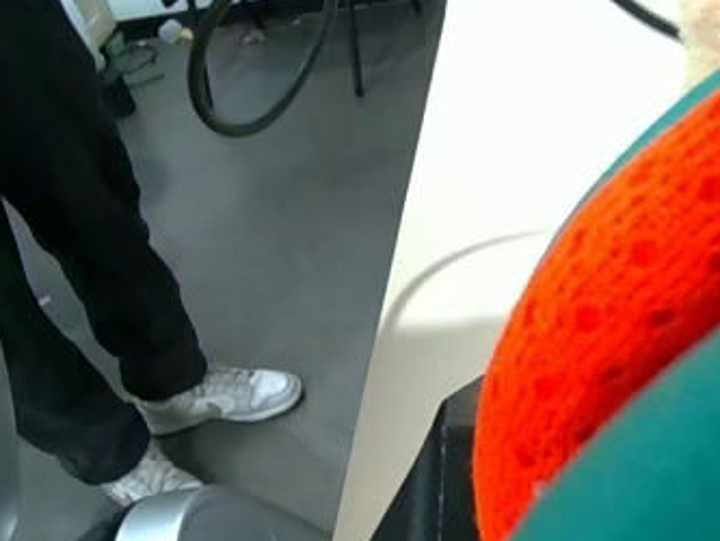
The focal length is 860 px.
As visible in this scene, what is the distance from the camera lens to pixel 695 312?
0.055 metres

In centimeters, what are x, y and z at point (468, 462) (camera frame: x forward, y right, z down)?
(6.7, 0.9, 1.5)

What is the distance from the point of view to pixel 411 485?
2.69 inches

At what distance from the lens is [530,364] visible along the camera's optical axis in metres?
0.061

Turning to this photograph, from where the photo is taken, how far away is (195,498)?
0.416 m

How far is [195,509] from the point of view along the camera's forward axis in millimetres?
411

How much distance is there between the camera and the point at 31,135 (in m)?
1.024

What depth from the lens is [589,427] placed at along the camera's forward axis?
58 mm

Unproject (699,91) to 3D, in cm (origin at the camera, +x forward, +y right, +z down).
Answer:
(5.7, 2.4, -1.3)

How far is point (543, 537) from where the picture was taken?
0.056 meters

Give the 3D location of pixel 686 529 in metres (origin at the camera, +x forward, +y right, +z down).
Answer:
(0.050, 0.020, 0.016)

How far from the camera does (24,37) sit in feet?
3.244
